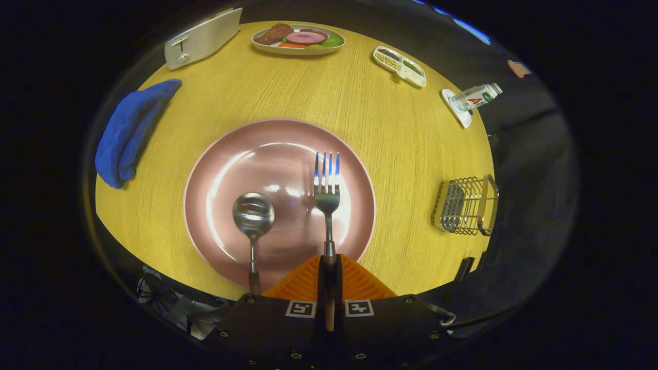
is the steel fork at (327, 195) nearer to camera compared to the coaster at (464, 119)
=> Yes.
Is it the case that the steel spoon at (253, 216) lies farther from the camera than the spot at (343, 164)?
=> No.
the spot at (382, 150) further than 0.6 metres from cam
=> No.
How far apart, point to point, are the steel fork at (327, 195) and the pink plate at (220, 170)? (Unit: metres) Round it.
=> ~0.12 metres.
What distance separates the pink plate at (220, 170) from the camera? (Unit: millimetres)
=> ~150 millimetres.
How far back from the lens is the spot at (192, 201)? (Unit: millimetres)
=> ~126 millimetres.
